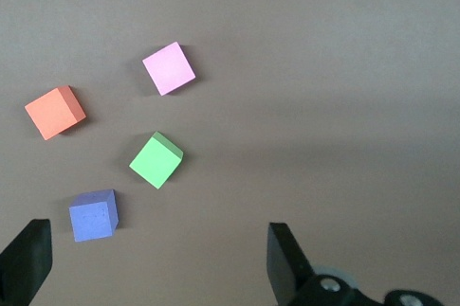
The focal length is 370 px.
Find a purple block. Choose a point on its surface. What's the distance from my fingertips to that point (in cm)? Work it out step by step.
Where the fingertips would meet: at (160, 241), depth ≈ 16.4 cm
Purple block: at (92, 215), depth ≈ 58.7 cm
Forward = object depth − fingertip depth = 58.7 − 16.4 = 42.3 cm
Right of the fingertips ≈ -13.5 cm
Down from the fingertips ≈ 11.9 cm
Distance = √(forward² + right² + down²) = √(42.3² + (-13.5)² + 11.9²) = 46.0 cm
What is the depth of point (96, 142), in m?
0.64
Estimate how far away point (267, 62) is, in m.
0.62
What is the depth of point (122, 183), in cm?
64.3
